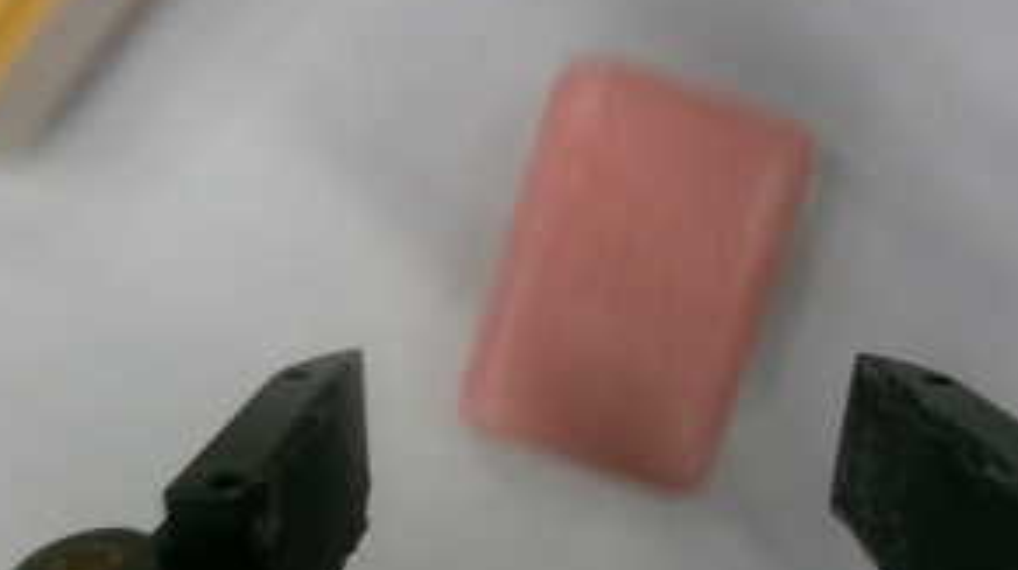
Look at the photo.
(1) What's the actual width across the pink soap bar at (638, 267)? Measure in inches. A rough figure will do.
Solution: The pink soap bar at (638, 267): about 2 inches.
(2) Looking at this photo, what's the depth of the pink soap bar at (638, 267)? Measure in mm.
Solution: Somewhere near 144 millimetres.
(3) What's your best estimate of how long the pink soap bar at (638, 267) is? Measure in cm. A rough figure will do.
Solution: 7 centimetres.
